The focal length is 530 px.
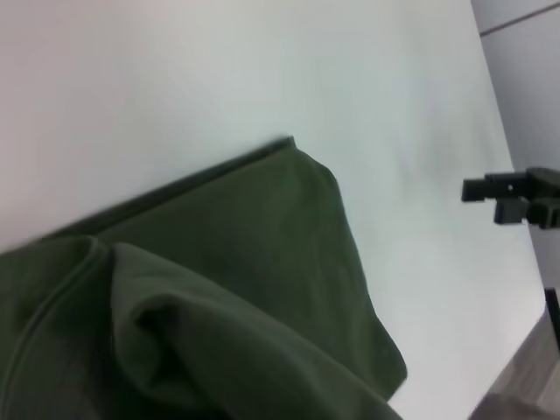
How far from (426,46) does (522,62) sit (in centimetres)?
20.0

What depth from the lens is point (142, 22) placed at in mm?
322

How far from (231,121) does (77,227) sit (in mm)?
134

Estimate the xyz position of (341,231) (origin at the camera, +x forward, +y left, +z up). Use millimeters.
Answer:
(421, -53, -14)

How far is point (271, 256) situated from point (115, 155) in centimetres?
12.2

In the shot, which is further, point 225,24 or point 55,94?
point 225,24

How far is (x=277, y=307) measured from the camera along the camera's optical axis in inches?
13.88

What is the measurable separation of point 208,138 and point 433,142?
315 millimetres

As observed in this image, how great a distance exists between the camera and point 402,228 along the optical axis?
502 millimetres

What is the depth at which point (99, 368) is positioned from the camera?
250 millimetres

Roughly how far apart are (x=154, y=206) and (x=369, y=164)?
0.236 m

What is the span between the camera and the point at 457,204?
59.2 centimetres

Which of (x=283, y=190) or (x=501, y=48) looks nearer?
(x=283, y=190)

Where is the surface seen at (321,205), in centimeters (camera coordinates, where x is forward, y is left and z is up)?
(40.7, -3.6, 0.6)

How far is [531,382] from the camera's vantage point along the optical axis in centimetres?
217.9

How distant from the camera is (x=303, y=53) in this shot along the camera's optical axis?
0.432 meters

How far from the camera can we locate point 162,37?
1.088 ft

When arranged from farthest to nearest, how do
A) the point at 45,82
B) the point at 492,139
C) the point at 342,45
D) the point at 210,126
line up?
the point at 492,139
the point at 342,45
the point at 210,126
the point at 45,82

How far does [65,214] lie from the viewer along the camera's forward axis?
0.885 ft

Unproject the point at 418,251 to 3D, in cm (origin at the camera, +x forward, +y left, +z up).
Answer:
(51.6, -14.0, -3.7)

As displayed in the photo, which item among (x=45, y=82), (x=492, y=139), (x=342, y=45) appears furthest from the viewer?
(x=492, y=139)

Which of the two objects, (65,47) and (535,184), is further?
(535,184)

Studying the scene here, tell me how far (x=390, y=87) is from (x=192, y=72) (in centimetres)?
25.0
